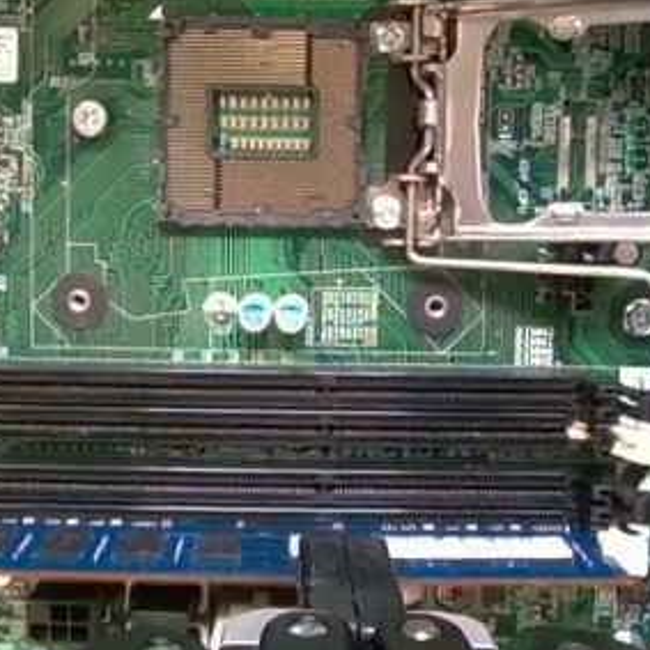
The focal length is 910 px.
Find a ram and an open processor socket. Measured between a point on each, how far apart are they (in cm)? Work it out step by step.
Ram: at (258, 545), depth ≈ 17.8 cm
Open processor socket: at (267, 122), depth ≈ 18.8 cm
Offset in the image plane ≈ 8.5 cm
Depth offset = 18.8 - 17.8 = 1.0 cm
Straight-line distance = sqrt(offset in the image plane^2 + depth offset^2) = sqrt(8.5^2 + 1.0^2) = 8.6 cm
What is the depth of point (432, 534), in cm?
18.1
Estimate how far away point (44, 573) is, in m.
0.17
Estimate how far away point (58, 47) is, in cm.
18.9
